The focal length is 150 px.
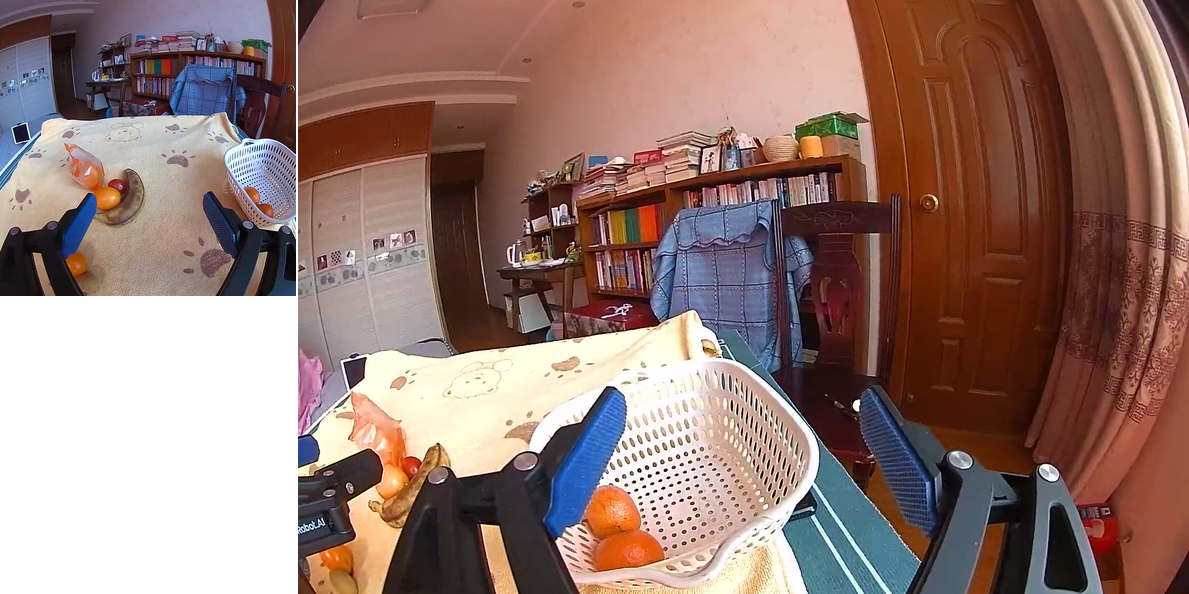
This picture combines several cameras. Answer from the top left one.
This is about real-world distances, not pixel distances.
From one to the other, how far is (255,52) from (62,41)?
5324 mm

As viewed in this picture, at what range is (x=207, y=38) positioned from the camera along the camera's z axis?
1.03 meters

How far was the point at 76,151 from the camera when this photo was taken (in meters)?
0.23

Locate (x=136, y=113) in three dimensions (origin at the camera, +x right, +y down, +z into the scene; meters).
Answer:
(-0.123, -0.377, 1.600)

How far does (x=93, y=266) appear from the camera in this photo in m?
0.14

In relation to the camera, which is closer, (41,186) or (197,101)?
(41,186)

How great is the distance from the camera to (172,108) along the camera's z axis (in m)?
1.33

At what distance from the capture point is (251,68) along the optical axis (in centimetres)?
87.4

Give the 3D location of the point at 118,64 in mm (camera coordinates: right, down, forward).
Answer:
(-497, -1389, 2189)

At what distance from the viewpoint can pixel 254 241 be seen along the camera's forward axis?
49mm

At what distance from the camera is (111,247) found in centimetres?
17.0

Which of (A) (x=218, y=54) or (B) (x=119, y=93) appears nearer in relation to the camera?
(A) (x=218, y=54)

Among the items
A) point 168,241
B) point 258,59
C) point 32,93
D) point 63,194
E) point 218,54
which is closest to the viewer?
point 168,241

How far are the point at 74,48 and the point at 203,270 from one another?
5.89 meters

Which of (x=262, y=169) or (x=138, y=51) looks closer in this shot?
(x=262, y=169)

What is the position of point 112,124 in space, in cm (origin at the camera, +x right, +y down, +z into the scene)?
(-11.3, -7.5, 47.3)

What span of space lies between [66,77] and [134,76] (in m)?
4.06

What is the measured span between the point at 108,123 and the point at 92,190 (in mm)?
281

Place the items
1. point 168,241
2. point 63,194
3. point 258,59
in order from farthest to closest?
point 258,59 → point 63,194 → point 168,241

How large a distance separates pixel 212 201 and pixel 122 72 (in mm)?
2624

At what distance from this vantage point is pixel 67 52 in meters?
4.06

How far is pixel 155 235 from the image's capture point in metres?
0.19

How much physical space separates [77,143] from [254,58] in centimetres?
126.7
